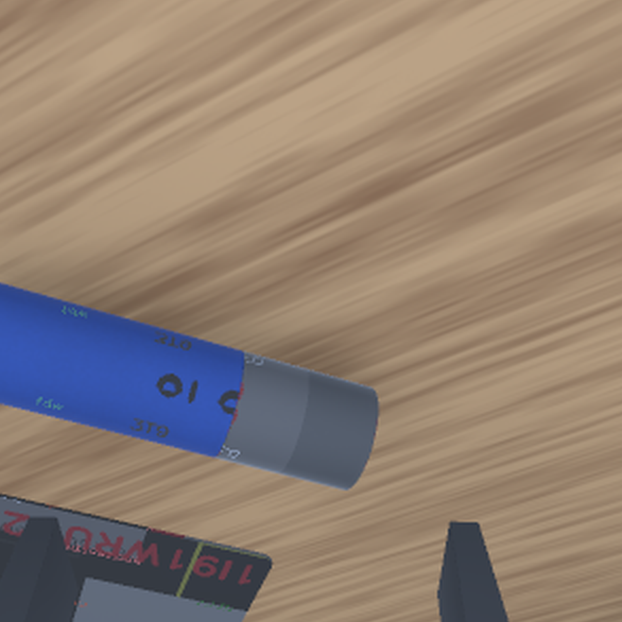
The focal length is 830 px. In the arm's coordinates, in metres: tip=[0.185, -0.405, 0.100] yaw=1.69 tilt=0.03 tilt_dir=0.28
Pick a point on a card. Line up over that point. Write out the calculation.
Card: pixel (119, 567)
Where the gripper would land: (260, 466)
Gap right in the image ≈ -0.032 m
Gap up in the image ≈ -0.032 m
Image right, in the arm's axes = (cos(yaw), sin(yaw)) = (cos(1.69), sin(1.69)) = (-0.119, 0.993)
Image up, in the arm's axes = (-sin(yaw), cos(yaw)) = (-0.993, -0.119)
Move = gap right · image right + gap up · image up = -0.032 · (-0.119, 0.993) + (-0.032) · (-0.993, -0.119) = (0.036, -0.028) m
Target = tip + move = (0.185, -0.405) + (0.036, -0.028) = (0.221, -0.433) m
Distance to move = √(0.036² + (-0.028)²) = 0.046 m
Lined up before moving (within 0.02 m)? 0.046 ≥ 0.02, so no
